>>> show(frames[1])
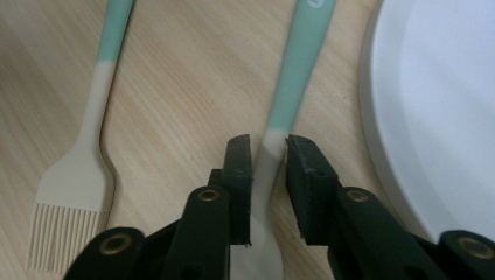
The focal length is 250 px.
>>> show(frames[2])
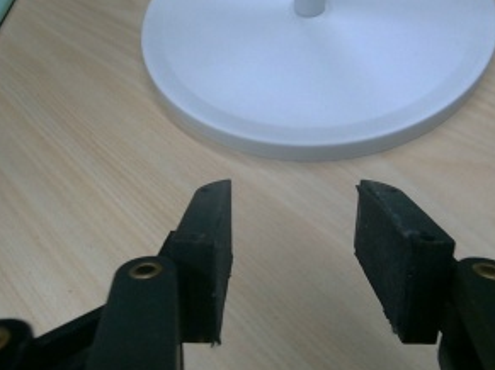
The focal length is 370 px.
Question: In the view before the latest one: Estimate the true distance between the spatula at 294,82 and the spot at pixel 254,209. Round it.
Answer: About 0.06 m, straight-line.

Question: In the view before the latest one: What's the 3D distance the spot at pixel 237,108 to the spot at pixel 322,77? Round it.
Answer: Roughly 0.04 m in a straight line.

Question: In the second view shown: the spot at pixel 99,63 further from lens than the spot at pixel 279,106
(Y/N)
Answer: Y

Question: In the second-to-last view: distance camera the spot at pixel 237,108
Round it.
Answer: Depth: 0.12 m.

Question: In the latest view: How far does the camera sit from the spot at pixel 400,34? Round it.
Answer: About 0.20 m.

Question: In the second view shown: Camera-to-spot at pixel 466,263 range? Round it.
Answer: It's roughly 0.07 m from the lens.

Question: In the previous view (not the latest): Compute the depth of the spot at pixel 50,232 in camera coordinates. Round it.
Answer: About 0.11 m from the camera.

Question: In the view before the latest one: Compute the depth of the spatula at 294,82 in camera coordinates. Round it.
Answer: 0.11 m, roughly.

